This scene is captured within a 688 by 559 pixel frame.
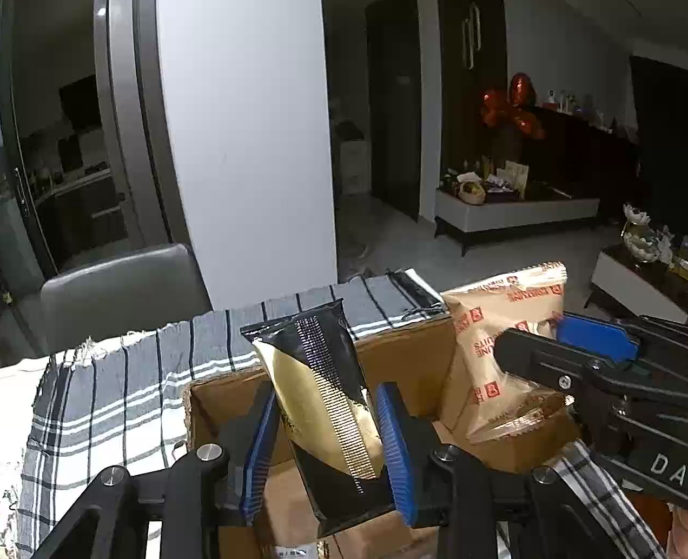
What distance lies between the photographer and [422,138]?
2.422 metres

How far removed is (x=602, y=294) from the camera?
1569 millimetres

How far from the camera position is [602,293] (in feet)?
5.115

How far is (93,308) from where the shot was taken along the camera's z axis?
492mm

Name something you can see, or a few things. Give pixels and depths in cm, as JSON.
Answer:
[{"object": "checked cloth", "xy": [116, 388], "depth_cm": 38.2}, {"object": "open cardboard box", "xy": [218, 399], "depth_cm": 21.6}, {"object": "biscuit bag", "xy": [482, 364], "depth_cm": 13.3}, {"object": "small packet", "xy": [297, 556], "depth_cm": 20.8}]

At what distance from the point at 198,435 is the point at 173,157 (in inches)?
44.40

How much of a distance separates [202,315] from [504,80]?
268.1 centimetres

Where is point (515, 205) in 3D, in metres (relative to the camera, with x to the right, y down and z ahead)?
(1.258, -0.565, 2.182)

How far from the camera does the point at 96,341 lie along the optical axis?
48.8cm

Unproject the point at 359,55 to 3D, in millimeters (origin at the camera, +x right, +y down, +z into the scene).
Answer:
(183, -2285, 2825)

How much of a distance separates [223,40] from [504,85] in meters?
2.154

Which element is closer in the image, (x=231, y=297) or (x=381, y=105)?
(x=231, y=297)

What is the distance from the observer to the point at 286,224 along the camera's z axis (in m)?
1.319

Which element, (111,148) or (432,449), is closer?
(432,449)

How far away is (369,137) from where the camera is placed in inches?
127.66

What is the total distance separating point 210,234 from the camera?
122.0 centimetres

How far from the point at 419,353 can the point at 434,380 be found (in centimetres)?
5.1

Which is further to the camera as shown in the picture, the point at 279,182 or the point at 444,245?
the point at 444,245
